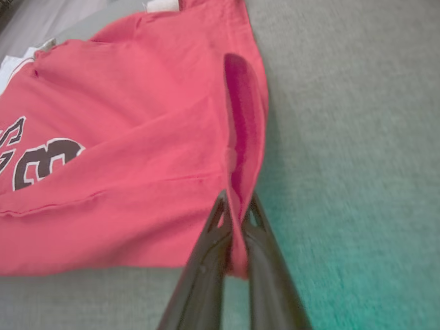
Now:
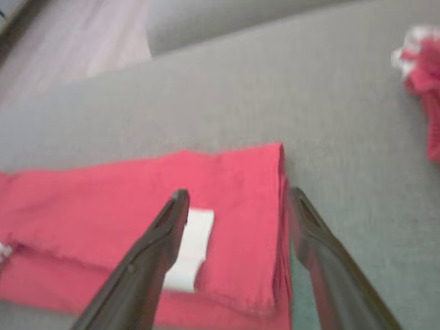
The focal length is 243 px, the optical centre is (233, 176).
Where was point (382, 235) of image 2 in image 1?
[374, 44]
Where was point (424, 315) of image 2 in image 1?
out of view
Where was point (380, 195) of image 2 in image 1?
[364, 14]
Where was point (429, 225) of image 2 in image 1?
[423, 23]
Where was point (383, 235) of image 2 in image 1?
[375, 44]
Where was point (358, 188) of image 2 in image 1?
[339, 15]
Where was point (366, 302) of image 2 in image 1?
on the gripper
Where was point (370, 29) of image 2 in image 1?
out of view
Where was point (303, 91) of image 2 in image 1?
out of view
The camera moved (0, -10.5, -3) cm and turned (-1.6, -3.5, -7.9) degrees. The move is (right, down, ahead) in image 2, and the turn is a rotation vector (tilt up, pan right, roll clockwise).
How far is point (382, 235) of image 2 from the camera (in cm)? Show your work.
Same point in image 1: (374, 44)
Lens distortion: small
With the camera's turn undone = (374, 44) rotated by (1.6, 3.5, 7.9) degrees = (415, 52)
Shift in y = 52 - 235 = -183 px
Pixels from centre = 52 - 176 = -124 px
Depth = (focal length × move down - pixels from centre × move ahead) / shift = (243 × (-10.5) - (-124) × (-3)) / (-183) = (-2551.5 - 372) / (-183) = -2923.5 / (-183) = 16.0 cm
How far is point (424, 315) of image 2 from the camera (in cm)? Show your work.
Same point in image 1: out of view, so can't triangulate
Depth ≈ 13.6 cm
